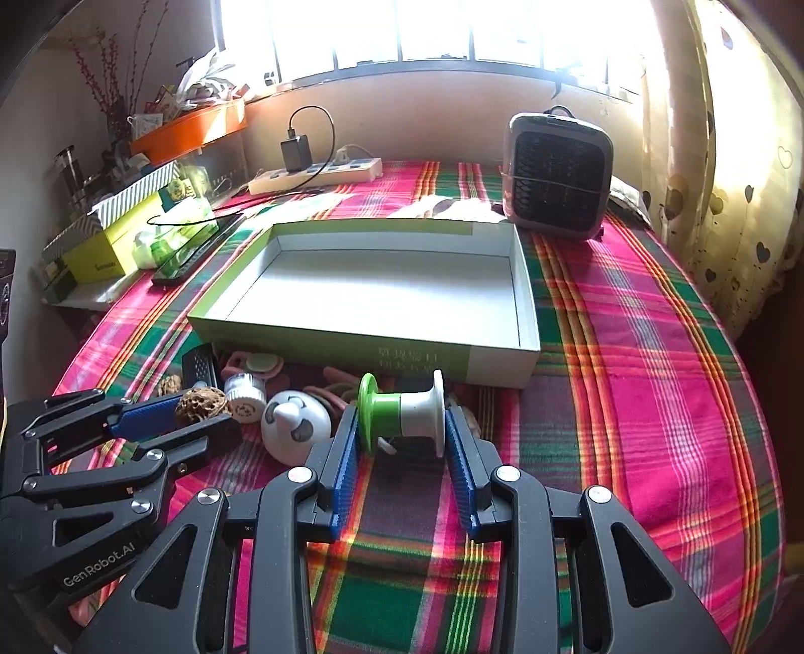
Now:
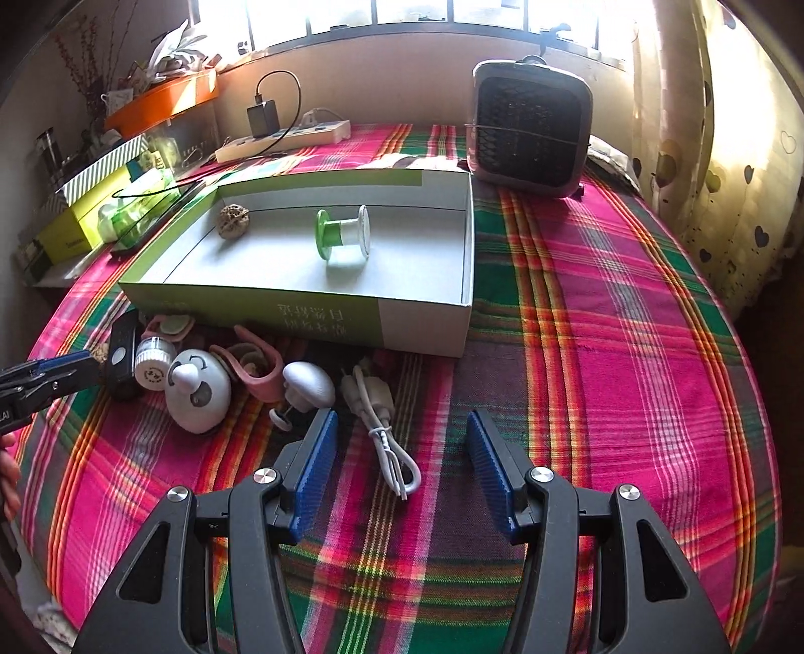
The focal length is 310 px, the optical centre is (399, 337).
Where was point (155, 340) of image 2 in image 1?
[248, 378]
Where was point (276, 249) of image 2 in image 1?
[344, 291]
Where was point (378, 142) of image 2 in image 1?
[411, 182]
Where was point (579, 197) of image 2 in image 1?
[600, 238]
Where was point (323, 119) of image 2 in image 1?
[355, 156]
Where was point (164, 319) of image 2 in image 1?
[247, 356]
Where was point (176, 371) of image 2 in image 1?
[276, 410]
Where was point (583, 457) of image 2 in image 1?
[619, 459]
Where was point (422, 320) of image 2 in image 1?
[501, 361]
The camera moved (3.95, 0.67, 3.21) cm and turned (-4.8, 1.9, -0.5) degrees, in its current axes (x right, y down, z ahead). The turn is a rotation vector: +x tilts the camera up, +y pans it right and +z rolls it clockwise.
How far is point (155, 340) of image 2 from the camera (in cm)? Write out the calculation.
Same point in image 1: (248, 378)
Lens distortion: too large to triangulate
Depth by eye ≈ 13.4 cm
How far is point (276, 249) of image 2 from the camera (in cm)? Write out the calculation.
Same point in image 1: (344, 291)
Lens distortion: too large to triangulate
Depth by eye ≈ 21.3 cm
